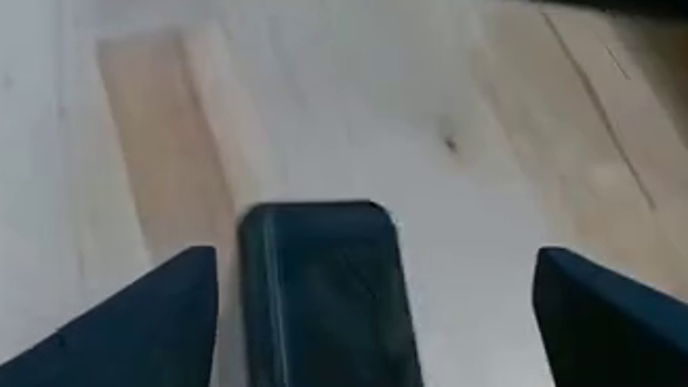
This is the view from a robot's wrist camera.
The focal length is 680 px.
Lining the jaws up with the dark rectangular spice tin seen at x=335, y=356 requires a translation of 7 millimetres left and 20 millimetres down.
Along where the gripper points, the separation between its tips and the dark rectangular spice tin is 6 millimetres.
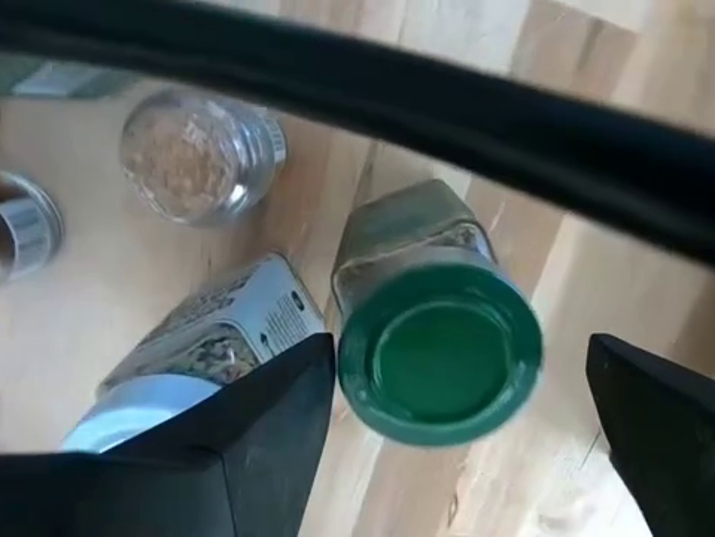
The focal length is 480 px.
Lining the jaws up with the green-lidded jar seen at x=440, y=351 requires a translation of 5 millimetres left and 2 millimetres up.
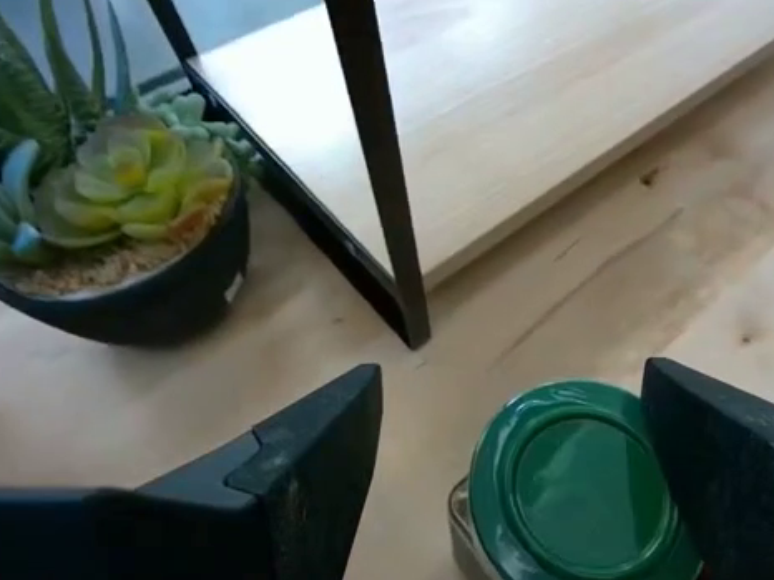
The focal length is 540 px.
Lining the jaws up with the plant seen at x=105, y=205 requires a translation of 130 millimetres left and 21 millimetres up.
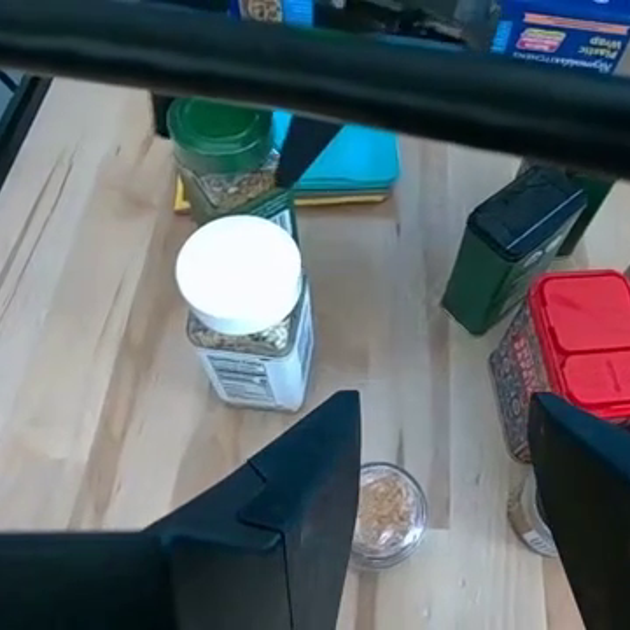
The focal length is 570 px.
Lining the jaws up with the tiny jar requires a translation of 13 millimetres left and 91 millimetres down.
